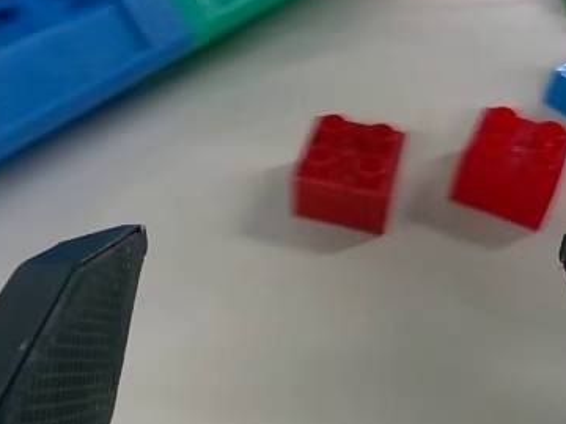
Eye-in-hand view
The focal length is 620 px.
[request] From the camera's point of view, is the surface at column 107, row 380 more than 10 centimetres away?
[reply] No
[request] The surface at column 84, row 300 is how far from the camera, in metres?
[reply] It's about 0.076 metres away.
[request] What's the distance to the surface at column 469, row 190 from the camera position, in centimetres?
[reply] The depth is 20.9 centimetres.
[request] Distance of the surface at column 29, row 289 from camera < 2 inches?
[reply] No
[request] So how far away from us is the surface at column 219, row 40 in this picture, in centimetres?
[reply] The depth is 28.3 centimetres.
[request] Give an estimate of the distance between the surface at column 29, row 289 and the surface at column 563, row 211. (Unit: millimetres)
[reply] About 187 millimetres.
